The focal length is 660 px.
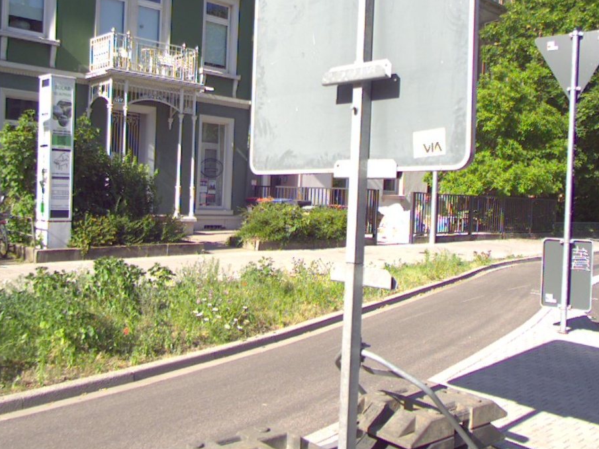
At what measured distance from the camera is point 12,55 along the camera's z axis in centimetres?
1587

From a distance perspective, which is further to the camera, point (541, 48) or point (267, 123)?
point (541, 48)

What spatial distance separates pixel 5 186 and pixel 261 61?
11.6 m

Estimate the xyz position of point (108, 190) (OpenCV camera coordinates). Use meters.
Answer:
(-4.18, -0.72, 13.97)

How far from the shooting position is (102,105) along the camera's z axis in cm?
1774

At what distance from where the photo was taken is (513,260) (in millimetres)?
16876

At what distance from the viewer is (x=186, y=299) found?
7.16 m

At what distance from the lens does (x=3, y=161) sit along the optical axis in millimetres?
12716

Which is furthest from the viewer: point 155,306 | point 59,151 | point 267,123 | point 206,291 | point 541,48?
point 541,48

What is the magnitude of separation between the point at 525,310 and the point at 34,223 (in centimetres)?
854

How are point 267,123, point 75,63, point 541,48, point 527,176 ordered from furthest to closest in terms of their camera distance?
1. point 541,48
2. point 527,176
3. point 75,63
4. point 267,123

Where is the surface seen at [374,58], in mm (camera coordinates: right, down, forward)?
(317, -689, 2855)

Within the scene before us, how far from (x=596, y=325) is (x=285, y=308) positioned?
11.8 feet

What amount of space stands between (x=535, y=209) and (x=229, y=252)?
18.6m

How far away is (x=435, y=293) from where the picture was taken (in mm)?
10689

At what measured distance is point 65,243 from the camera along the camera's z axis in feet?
41.2

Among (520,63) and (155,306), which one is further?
(520,63)

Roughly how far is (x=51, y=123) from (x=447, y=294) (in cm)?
781

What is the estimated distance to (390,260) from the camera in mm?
15044

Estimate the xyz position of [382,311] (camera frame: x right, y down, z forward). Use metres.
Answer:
(1.06, 1.10, 8.75)

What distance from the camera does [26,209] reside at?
41.2ft

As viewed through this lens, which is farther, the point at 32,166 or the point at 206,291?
the point at 32,166

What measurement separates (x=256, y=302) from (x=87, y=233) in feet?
18.4
